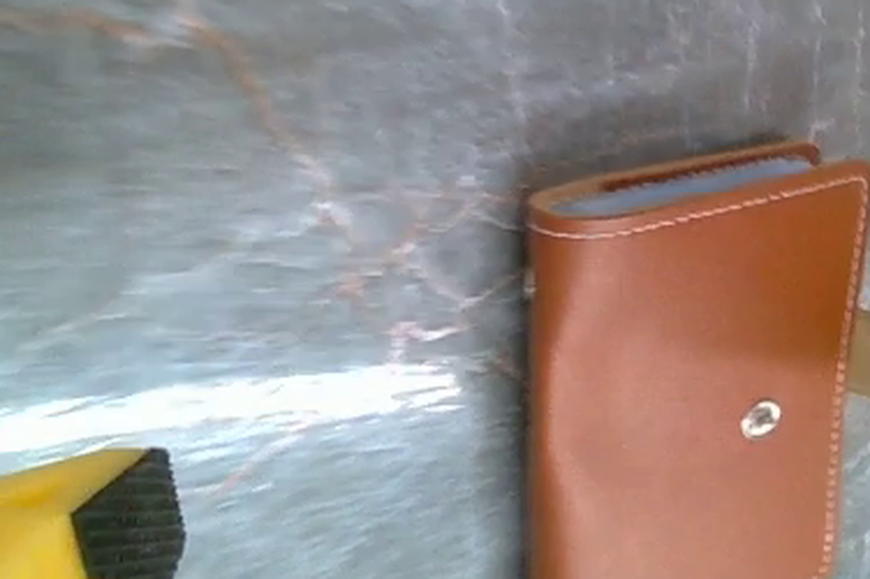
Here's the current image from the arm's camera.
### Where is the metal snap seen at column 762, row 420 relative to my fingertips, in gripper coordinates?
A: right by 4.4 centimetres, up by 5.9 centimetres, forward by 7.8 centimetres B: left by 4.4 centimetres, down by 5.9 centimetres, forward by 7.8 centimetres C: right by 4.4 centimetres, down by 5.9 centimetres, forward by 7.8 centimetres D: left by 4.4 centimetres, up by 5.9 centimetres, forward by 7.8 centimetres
C

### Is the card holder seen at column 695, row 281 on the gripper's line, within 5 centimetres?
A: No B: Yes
B

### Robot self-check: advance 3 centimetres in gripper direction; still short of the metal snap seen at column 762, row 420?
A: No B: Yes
B

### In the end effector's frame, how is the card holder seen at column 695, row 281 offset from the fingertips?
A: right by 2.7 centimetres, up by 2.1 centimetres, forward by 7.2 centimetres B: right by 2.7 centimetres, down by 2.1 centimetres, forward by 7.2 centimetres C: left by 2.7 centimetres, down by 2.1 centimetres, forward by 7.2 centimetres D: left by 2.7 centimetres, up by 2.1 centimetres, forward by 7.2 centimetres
B

